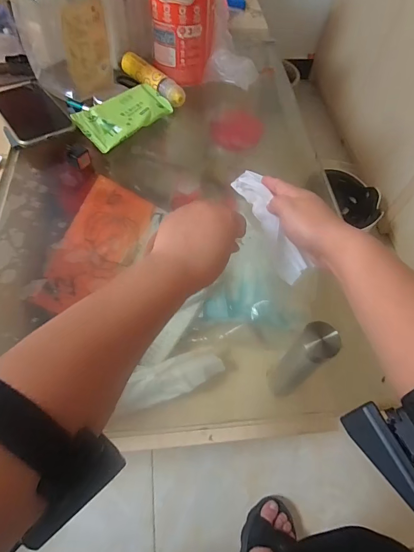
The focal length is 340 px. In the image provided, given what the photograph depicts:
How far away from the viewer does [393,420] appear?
0.782 feet

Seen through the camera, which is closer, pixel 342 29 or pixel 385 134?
pixel 385 134

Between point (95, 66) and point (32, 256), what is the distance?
0.31m

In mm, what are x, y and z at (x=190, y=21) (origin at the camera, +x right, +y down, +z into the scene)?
(-23, -358, 472)

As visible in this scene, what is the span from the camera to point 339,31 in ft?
4.02

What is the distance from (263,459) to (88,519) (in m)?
0.36

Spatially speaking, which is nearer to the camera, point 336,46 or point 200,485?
point 200,485

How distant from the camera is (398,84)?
939mm

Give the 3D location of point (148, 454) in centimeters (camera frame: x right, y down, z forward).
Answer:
(-12.2, 37.2, 70.2)

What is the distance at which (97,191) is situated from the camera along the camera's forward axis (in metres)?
0.48

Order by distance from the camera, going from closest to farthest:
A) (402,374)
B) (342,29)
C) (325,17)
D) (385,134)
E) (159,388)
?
(402,374) → (159,388) → (385,134) → (342,29) → (325,17)

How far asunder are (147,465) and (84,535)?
0.16 meters

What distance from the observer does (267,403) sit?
1.542 ft

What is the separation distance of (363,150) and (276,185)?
3.063 feet

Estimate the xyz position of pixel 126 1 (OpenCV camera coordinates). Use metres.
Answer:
(-0.121, -0.409, 0.501)

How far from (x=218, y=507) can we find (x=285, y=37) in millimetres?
1698

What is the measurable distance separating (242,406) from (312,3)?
1.57 m

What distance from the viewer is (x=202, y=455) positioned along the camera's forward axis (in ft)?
2.35

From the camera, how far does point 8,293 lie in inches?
13.52

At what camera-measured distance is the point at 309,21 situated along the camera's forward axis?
1.38 meters

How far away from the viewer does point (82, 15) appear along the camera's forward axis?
43.2cm

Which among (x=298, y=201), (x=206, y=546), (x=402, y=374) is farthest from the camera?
(x=206, y=546)

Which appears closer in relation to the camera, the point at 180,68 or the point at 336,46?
the point at 180,68
